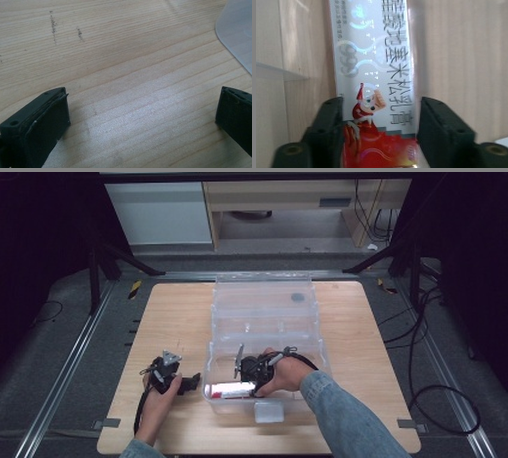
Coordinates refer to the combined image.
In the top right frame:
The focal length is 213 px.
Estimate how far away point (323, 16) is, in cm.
13.1
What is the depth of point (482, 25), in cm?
13.4
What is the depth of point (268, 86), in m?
0.13
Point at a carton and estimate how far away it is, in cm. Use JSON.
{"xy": [372, 46], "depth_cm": 10.6}
